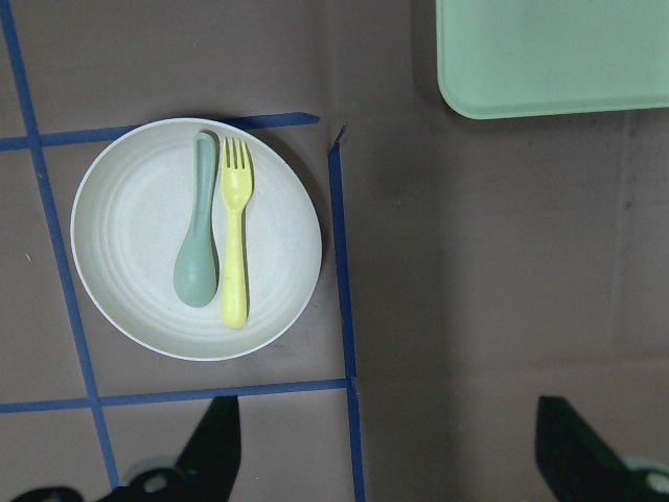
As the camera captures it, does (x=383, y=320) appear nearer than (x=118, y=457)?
Yes

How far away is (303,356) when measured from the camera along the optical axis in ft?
1.499

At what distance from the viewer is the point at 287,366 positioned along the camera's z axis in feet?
1.507

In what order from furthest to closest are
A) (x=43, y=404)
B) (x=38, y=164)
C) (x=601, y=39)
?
(x=43, y=404) → (x=38, y=164) → (x=601, y=39)

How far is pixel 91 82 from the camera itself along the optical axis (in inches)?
15.30

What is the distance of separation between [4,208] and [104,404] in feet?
0.655

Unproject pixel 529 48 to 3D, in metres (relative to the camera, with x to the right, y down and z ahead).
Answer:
(0.146, -0.158, 0.382)

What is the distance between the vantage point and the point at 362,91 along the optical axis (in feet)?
1.287

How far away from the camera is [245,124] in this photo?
40.0 cm

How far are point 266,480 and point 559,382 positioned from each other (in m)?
0.304

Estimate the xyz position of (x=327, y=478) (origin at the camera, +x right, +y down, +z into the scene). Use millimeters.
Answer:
(-16, 230, 491)

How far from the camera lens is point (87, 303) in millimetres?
442

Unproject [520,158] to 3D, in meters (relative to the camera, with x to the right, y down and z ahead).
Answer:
(0.148, -0.077, 0.408)

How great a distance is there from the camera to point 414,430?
477 millimetres

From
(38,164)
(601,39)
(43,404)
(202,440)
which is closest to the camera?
(202,440)

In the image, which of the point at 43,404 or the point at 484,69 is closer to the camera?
the point at 484,69

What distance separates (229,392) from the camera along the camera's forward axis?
1.529ft

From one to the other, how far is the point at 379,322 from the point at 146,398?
0.235m

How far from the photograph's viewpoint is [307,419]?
1.554 feet

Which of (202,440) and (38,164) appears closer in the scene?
(202,440)

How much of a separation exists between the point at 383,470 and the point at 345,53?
391 mm

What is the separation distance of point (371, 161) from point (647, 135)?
0.752ft

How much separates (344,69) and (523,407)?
13.86 inches
